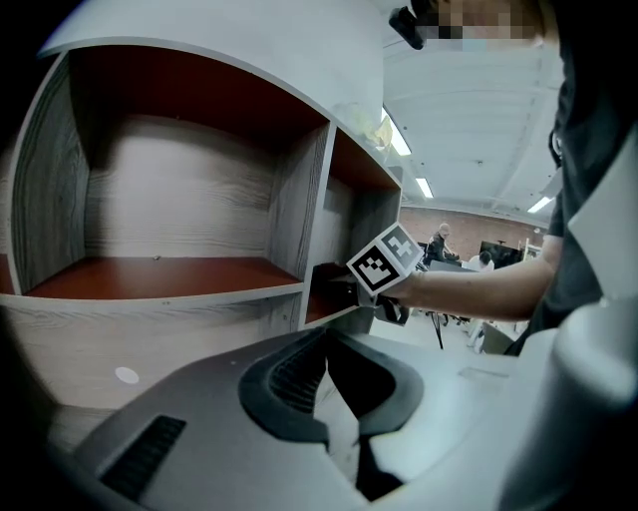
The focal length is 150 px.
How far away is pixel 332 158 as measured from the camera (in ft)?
0.827

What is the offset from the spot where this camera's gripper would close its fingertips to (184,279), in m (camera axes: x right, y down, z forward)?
(-0.149, -0.027, 0.014)

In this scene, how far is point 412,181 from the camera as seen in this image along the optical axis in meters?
3.399

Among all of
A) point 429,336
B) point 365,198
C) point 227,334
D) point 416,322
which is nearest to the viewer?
point 227,334

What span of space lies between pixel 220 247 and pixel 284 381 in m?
0.226

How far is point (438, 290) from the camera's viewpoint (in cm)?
18.5

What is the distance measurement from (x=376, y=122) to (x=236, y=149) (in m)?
0.251

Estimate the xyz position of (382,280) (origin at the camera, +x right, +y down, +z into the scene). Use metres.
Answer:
(0.084, 0.036, 0.198)

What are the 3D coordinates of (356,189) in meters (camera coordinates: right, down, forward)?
(0.100, -0.187, 0.402)

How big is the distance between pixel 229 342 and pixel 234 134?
387mm

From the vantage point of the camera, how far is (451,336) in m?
1.686

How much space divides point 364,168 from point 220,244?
295 millimetres

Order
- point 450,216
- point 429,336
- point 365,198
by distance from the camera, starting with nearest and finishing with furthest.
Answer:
point 365,198 → point 429,336 → point 450,216

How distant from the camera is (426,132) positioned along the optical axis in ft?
5.471

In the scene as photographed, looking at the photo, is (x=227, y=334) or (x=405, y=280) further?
(x=227, y=334)

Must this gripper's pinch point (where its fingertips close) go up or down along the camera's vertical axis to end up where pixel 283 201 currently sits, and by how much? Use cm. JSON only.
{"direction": "up", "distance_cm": 13.6}

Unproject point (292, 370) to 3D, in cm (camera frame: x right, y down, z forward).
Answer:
(-1.5, 6.2, 6.8)

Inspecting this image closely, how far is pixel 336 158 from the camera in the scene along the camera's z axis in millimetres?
250

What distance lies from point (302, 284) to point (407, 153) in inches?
101.72

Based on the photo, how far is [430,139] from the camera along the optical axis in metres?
1.777

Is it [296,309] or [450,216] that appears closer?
[296,309]

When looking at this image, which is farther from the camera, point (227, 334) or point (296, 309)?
point (227, 334)

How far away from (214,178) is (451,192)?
510.5cm

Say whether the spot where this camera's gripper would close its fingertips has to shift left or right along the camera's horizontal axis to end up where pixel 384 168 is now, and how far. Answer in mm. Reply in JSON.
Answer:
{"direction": "right", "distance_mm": 113}

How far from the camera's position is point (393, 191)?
34.4cm

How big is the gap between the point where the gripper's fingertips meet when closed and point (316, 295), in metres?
0.198

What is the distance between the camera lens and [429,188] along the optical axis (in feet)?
10.617
